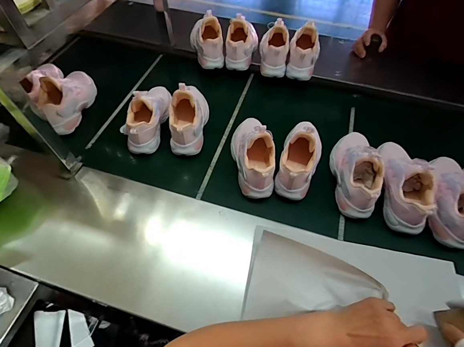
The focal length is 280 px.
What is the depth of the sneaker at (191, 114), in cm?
68.6
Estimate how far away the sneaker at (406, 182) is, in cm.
58.5
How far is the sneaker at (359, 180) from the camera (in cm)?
60.9
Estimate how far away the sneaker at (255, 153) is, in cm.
61.7
